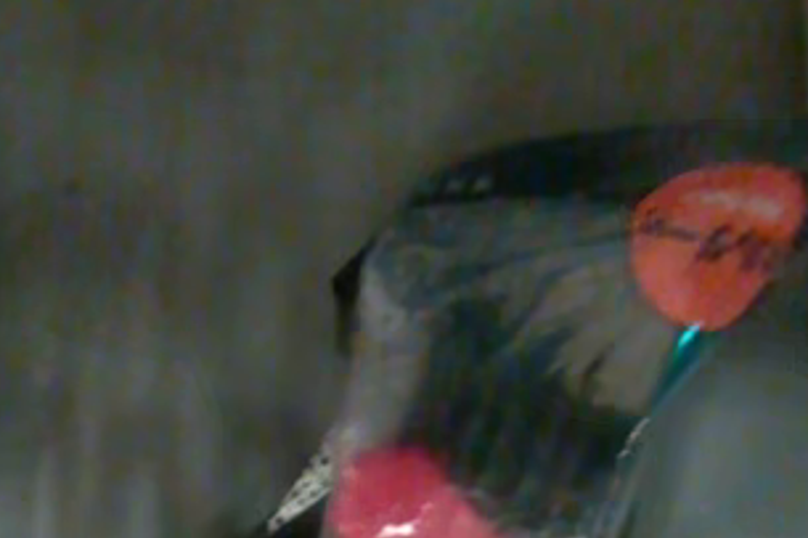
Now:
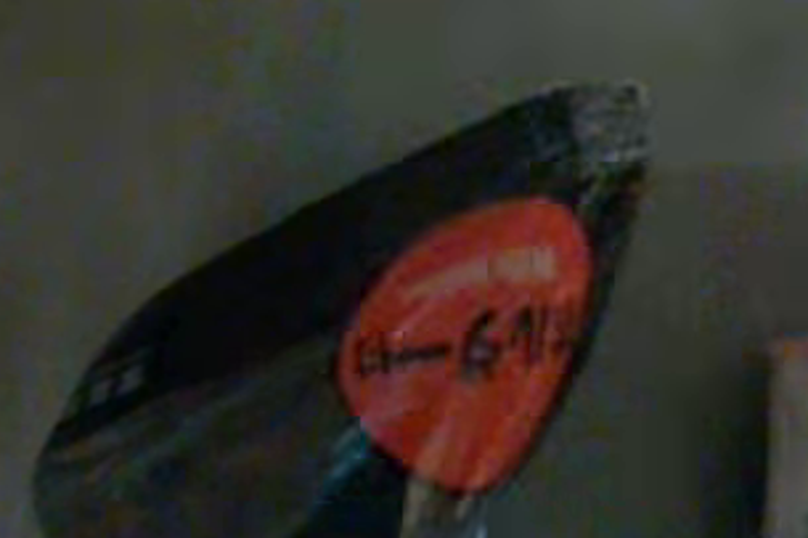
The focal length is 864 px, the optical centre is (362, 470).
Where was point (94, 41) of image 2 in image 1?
out of view
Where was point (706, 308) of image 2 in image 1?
out of view
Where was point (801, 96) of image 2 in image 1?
out of view
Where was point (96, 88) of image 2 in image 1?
out of view
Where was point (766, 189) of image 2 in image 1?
out of view
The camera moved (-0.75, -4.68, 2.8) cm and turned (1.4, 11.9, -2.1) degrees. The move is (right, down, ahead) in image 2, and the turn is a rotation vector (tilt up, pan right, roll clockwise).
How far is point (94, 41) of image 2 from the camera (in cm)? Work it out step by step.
Match in image 1: out of view, so can't triangulate
Estimated depth ≈ 9.1 cm
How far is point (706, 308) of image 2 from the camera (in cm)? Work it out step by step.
Match in image 1: out of view, so can't triangulate
Estimated depth ≈ 9.5 cm
